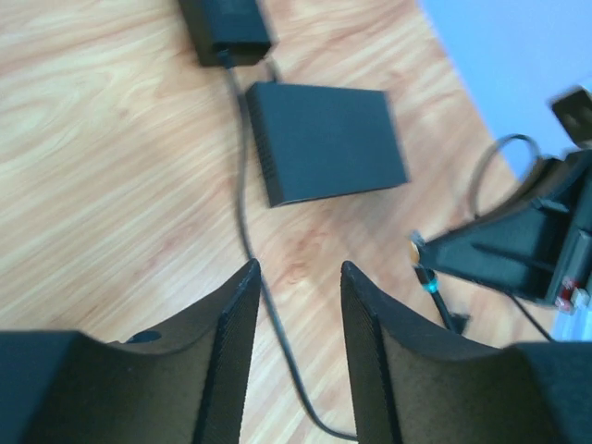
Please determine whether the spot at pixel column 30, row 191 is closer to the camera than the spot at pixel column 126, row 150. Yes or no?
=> yes
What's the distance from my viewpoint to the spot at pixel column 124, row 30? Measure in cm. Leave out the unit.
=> 25.9
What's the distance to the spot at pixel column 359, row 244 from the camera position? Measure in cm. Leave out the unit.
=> 34.9
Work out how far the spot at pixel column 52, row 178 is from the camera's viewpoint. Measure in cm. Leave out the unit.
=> 21.7
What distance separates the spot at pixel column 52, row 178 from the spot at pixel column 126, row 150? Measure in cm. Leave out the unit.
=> 4.8
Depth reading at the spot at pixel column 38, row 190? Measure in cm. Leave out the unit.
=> 21.1
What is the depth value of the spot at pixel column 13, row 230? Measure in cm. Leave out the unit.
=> 20.1
